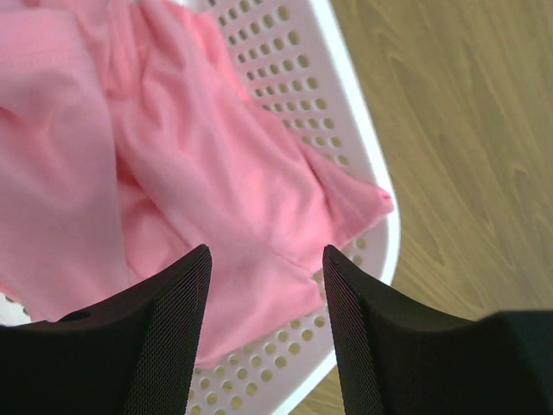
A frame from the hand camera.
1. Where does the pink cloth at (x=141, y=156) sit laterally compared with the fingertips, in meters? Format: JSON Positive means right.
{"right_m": -0.066}
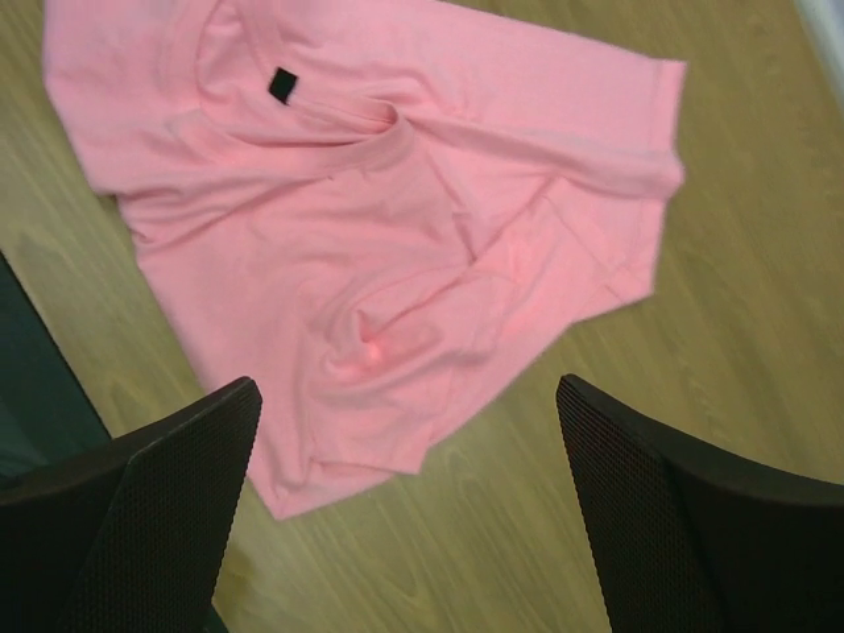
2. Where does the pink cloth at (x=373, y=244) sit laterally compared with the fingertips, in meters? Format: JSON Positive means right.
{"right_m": -0.030}
